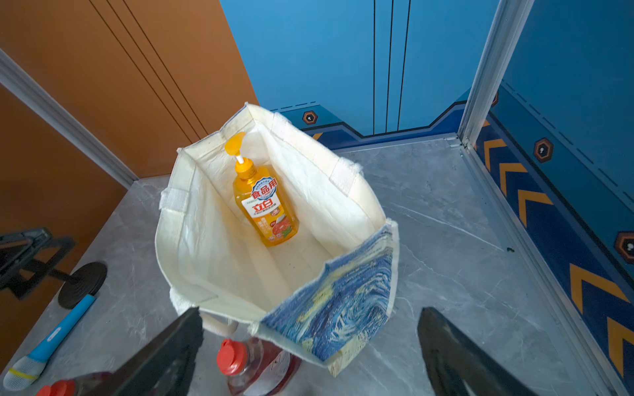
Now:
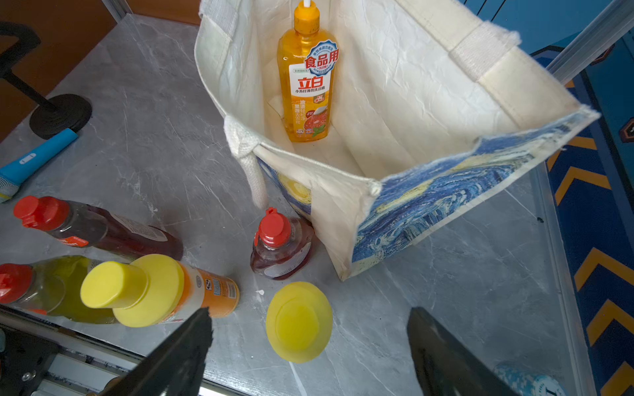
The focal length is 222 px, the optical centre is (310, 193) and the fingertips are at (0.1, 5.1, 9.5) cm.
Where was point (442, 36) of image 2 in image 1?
[323, 168]
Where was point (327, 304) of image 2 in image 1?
out of view
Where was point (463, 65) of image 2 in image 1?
[338, 187]
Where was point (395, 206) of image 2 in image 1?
[316, 311]
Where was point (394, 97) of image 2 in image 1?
[315, 208]
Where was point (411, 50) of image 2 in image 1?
[311, 177]
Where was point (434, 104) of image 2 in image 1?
[334, 213]
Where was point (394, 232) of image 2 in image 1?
[343, 322]
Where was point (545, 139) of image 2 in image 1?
[386, 239]
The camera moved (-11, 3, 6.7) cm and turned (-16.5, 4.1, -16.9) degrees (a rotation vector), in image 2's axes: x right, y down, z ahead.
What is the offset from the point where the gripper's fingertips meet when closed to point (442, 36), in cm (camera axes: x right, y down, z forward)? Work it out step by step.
Match in image 1: (323, 168)
Lens distortion: small
With the camera's turn undone = (323, 168) rotated by (16.5, -4.1, 16.9) degrees = (325, 103)
Disparity in x = 325 − 442 = -117 px
Pixels from centre = 325 − 310 = 15 px
Depth = (focal length × move right − pixels from centre × move ahead) / disparity = (222 × (-11) − 15 × 6.7) / (-117) = (-2442 − 100.5) / (-117) = -2542.5 / (-117) = 21.7 cm
Right of the camera ≈ 13.0 cm
Down from the camera ≈ -14.4 cm
Offset = (right, down, depth) − fingertips = (13.0, -14.4, 21.7) − (0.1, 5.1, 9.5) = (12.9, -19.5, 12.2) cm
Between the fingers? no
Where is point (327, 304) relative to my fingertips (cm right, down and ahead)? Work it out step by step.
Match in image 1: out of view, so can't triangulate
Depth by eye ≈ 17.5 cm
Right of the camera ≈ 1.4 cm
Down from the camera ≈ 8.2 cm
Offset = (right, down, depth) − fingertips = (1.4, 8.2, 17.5) − (0.1, 5.1, 9.5) = (1.3, 3.1, 8.0) cm
Between the fingers? no
